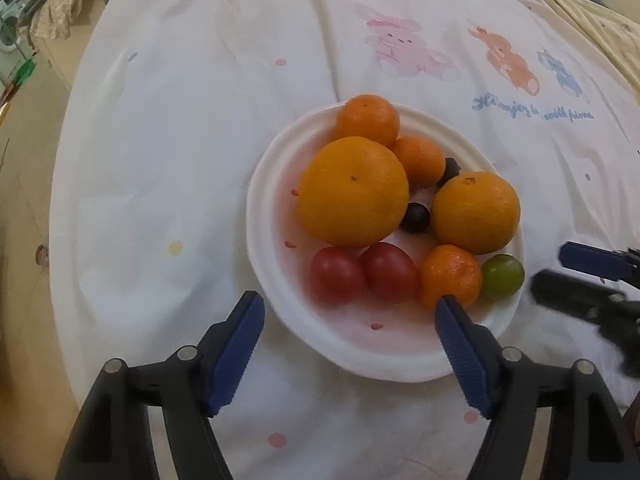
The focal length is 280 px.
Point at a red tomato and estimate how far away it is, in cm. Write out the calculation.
Position in the image: (391, 272)
Opposite edges: (370, 247), (409, 299)
Apparent size = √((409 − 370)² + (299 − 247)²) = 65 px
Actual size ≈ 3.8 cm
Depth = focal length × actual size / apparent size = 280 × 3.8 / 65 = 16.4 cm
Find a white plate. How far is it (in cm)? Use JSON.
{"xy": [404, 350], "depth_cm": 14.9}
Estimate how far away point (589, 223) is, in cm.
22.8
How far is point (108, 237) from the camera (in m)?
0.126
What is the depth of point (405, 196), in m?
0.153
